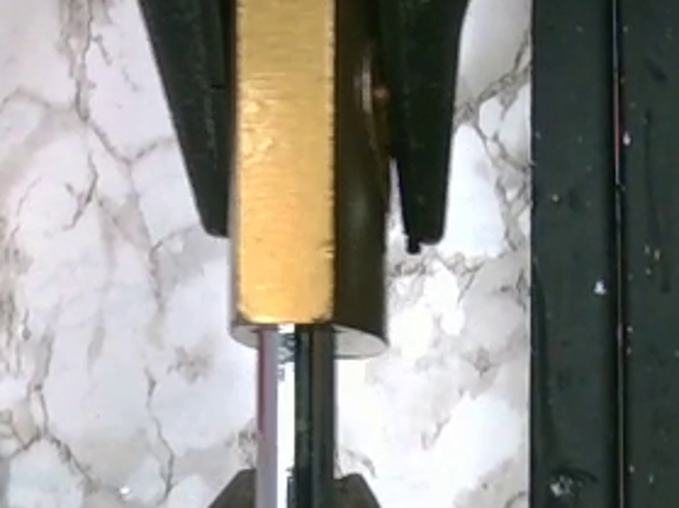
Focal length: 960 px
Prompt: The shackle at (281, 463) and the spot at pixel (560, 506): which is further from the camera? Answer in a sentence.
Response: Checking the shackle at (281, 463) against the spot at pixel (560, 506), the farther from the camera turns out to be the spot at pixel (560, 506).

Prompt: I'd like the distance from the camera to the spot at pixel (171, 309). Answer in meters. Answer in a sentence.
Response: The camera sees the spot at pixel (171, 309) at a depth of 0.405 meters.

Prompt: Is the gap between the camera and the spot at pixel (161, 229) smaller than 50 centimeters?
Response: yes

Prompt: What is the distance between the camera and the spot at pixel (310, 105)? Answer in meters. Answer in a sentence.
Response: The spot at pixel (310, 105) is at a depth of 0.096 meters.

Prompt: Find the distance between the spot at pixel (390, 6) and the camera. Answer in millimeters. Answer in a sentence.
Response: The spot at pixel (390, 6) is at a depth of 102 millimeters.

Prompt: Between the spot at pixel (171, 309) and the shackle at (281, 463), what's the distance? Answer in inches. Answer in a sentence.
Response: A string stretched from the spot at pixel (171, 309) to the shackle at (281, 463) would measure 12.2 inches.

